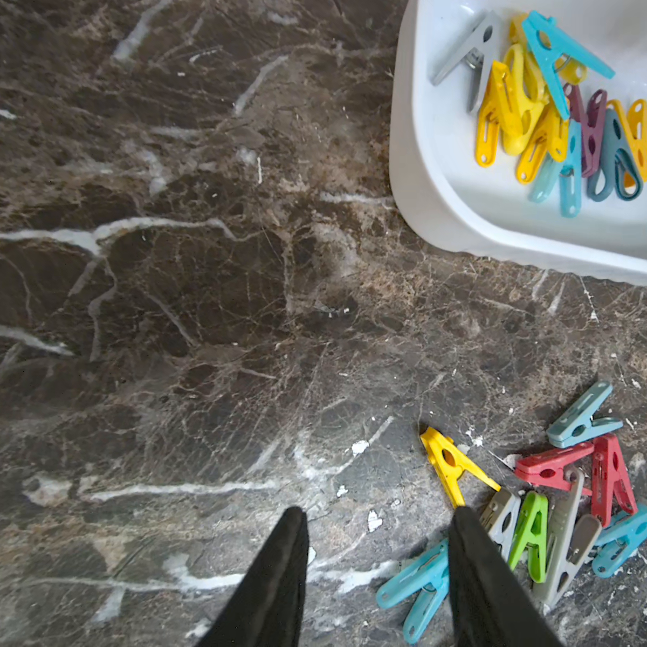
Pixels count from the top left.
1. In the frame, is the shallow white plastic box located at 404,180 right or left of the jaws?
right
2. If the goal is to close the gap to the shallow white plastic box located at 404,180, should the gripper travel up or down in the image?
up
